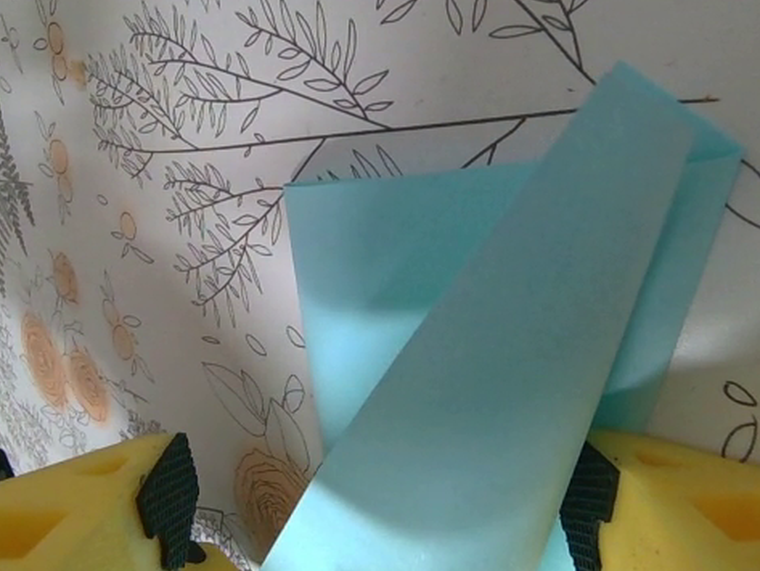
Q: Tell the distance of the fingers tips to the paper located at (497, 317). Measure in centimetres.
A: 3.0
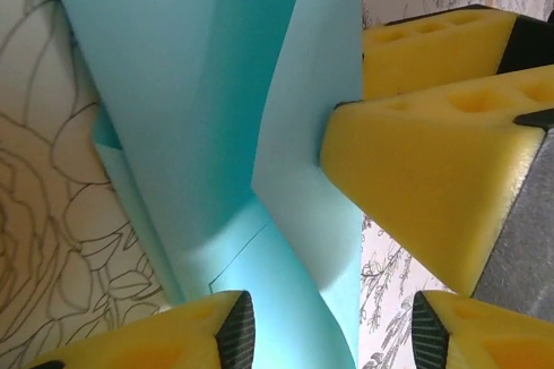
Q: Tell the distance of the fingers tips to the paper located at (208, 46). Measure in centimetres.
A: 6.0
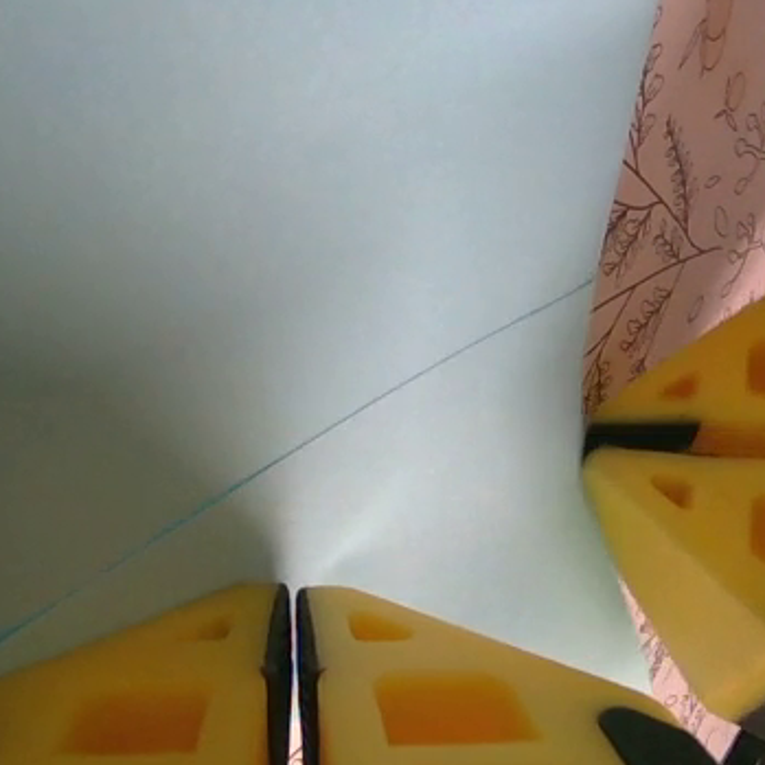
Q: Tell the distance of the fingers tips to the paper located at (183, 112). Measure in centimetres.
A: 5.7
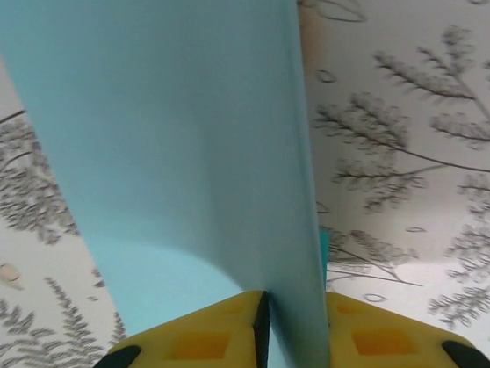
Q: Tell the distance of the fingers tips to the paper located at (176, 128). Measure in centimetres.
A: 6.0
